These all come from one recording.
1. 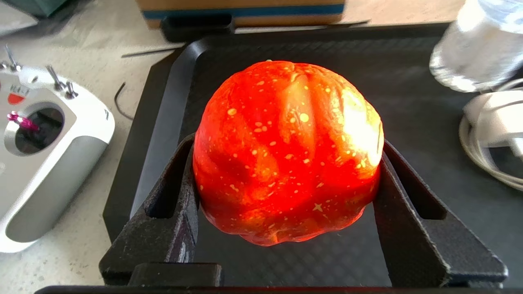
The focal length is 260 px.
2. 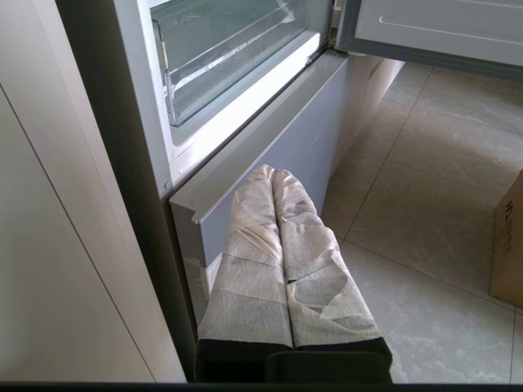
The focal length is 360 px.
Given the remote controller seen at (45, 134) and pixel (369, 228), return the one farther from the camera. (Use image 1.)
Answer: the remote controller seen at (45, 134)
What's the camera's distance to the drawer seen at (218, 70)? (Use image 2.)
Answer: 54.2 cm
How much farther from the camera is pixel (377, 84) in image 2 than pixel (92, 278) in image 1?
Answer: 157.5 cm
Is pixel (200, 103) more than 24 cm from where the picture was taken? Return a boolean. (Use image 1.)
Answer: true
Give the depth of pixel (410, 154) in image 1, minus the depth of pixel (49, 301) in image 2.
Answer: -13.2 cm
